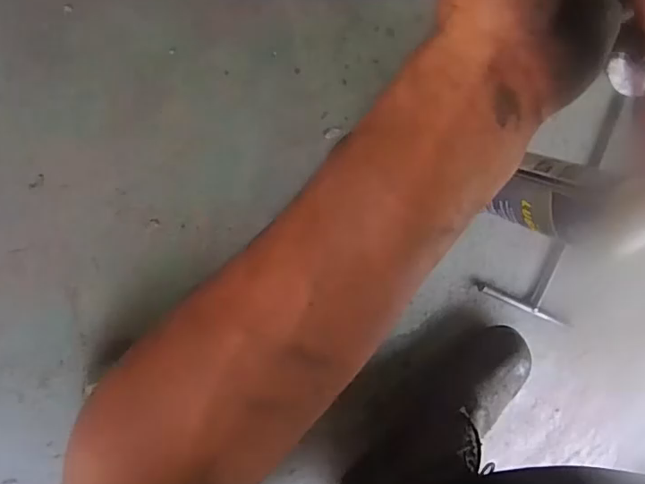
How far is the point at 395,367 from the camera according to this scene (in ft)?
1.915

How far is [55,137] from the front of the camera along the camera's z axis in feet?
1.224

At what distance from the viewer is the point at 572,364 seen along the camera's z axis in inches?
27.43

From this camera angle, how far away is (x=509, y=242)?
0.618 meters

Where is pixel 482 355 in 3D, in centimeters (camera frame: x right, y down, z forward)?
(17.3, 12.3, 56.9)

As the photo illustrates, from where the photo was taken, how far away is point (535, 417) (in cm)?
71.4

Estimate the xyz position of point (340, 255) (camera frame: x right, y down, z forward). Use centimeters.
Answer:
(0.6, 0.5, 19.0)

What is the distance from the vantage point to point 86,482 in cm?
19.6

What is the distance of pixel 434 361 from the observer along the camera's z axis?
57.4cm

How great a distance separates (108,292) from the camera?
425 millimetres

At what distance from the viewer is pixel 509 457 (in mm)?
720
